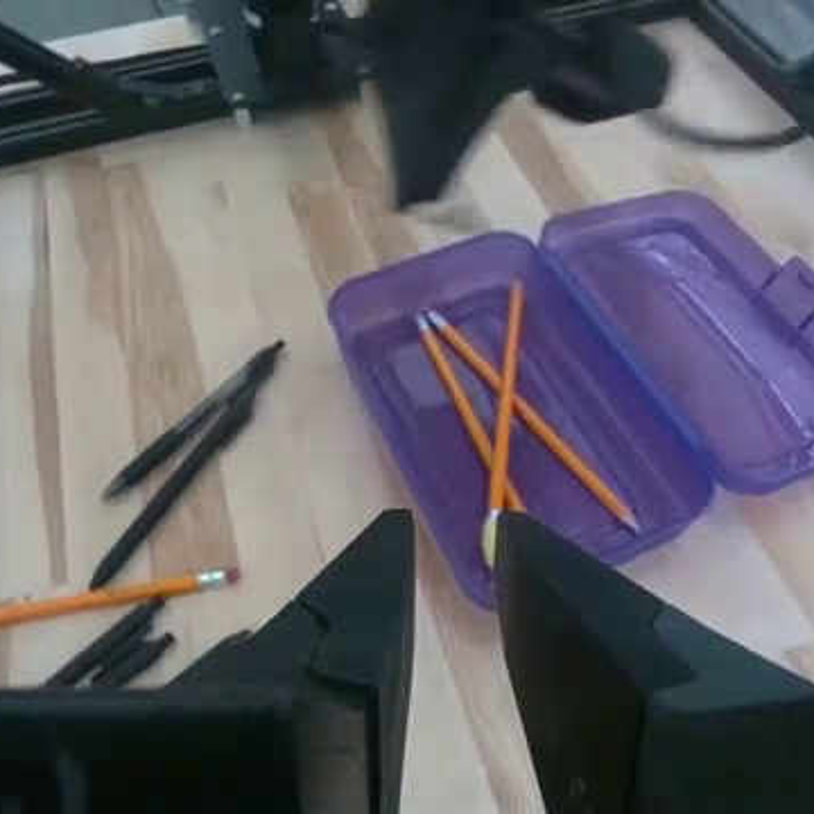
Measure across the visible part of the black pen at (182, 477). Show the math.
Actual span ≈ 14.4 cm
Endpoints: (88, 586), (257, 391)
Span in pixels = √((257 − 88)² + (586 − 391)²) = 258 px
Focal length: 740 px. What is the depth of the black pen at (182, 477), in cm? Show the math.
Distance = focal length × actual span ÷ span in pixels = 740 × 14.4 ÷ 258 = 41.3 cm
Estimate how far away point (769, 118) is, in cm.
57.6
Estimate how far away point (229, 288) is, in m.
0.50
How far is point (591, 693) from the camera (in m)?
0.07
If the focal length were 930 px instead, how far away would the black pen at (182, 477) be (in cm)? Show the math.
Distance = focal length × actual span ÷ span in pixels = 930 × 14.4 ÷ 258 = 51.9 cm
